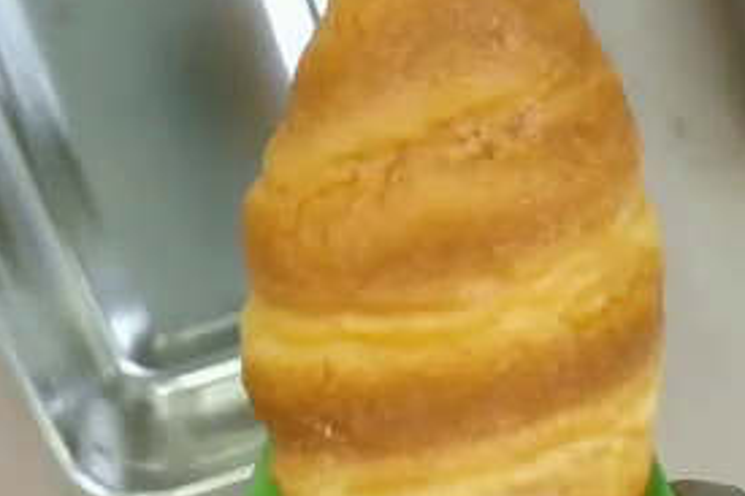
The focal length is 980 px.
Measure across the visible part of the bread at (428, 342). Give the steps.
True size ≈ 4.9 cm
Endpoints: (245, 342), (662, 342)
Apparent size = 662 - 245 = 417 px
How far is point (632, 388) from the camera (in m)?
0.110
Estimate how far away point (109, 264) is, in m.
0.303
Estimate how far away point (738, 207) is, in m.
0.336
